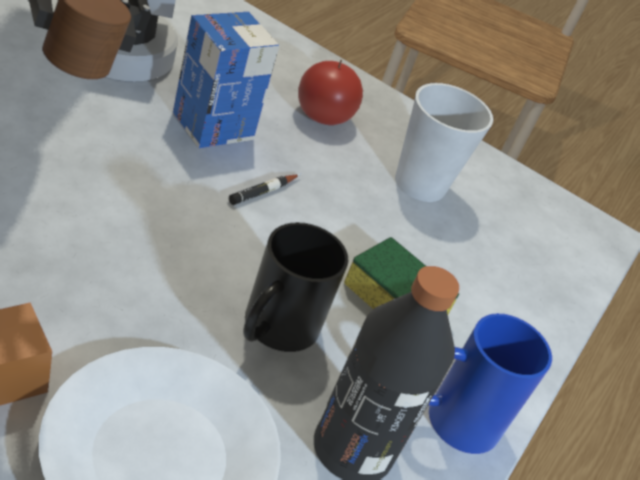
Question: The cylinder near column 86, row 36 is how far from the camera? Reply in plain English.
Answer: The depth of the cylinder near column 86, row 36 is 524 mm.

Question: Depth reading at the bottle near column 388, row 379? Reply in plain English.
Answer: Relative to the camera, the bottle near column 388, row 379 sits at a depth of 615 mm.

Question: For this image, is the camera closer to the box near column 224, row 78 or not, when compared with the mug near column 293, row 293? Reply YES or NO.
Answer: NO.

